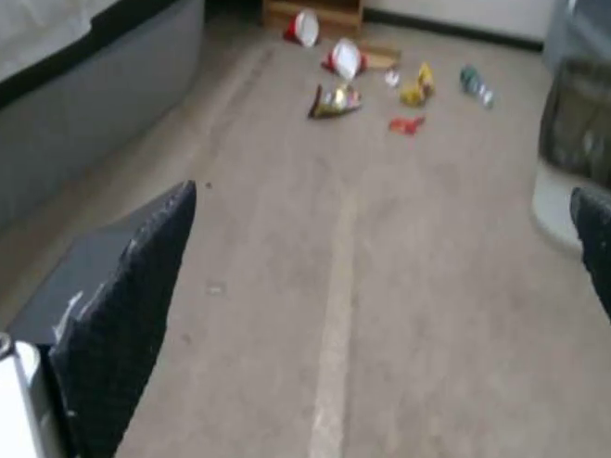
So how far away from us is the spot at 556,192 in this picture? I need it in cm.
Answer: Its depth is about 89.5 centimeters.
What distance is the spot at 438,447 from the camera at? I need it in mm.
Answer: The spot at 438,447 sits about 586 millimeters away.
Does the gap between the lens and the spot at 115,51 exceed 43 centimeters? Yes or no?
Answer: yes
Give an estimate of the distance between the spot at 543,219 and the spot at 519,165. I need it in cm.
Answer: Around 24.5 centimeters.
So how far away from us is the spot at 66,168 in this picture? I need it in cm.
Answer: Its depth is about 89.1 centimeters.
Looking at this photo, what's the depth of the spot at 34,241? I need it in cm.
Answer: The spot at 34,241 sits about 78.8 centimeters away.
